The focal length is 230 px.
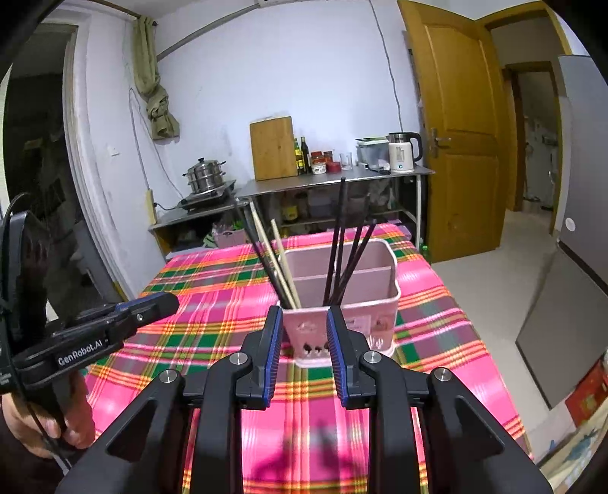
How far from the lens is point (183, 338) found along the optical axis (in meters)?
0.40

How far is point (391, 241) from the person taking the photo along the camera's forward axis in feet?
1.96

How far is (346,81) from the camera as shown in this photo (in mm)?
1323

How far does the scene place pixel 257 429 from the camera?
0.23 metres

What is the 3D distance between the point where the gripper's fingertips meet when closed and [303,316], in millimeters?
142

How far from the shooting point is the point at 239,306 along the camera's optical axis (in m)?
0.46

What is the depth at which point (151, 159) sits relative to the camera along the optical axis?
1.34m

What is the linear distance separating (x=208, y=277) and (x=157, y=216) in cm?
119.1

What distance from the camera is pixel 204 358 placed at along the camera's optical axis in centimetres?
34.9

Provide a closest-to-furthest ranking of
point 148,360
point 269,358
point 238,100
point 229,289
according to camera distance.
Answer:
point 269,358
point 148,360
point 229,289
point 238,100

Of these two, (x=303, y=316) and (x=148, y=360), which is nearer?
(x=303, y=316)

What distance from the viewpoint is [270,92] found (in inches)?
54.45

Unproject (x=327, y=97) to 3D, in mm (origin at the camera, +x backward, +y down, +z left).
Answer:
(-1393, -1134, -177)

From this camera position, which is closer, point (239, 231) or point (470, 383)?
point (470, 383)

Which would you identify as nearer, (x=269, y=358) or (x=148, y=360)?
(x=269, y=358)

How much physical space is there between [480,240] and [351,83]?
1.58 metres

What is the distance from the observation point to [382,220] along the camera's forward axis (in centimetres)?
150.1

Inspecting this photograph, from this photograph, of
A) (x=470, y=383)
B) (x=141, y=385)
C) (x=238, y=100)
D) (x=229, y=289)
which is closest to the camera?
(x=470, y=383)

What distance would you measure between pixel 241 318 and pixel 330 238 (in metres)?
0.36

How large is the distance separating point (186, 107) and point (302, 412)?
1984 mm

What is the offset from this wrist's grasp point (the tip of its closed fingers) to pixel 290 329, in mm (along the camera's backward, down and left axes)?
(-152, 55, 16)

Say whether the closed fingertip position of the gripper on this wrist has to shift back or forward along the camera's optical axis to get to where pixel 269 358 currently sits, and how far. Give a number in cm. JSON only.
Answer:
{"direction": "back", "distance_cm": 4.6}

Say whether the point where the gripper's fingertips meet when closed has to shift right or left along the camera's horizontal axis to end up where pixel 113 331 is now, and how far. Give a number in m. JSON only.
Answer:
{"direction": "left", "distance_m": 0.115}

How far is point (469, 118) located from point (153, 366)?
6.376 feet

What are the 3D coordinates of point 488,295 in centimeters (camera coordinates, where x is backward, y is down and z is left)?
(-117.3, 26.7, -122.7)

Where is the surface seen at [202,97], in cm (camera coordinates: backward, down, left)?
(-136.3, -120.8, 76.5)

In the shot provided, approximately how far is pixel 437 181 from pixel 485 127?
624 mm
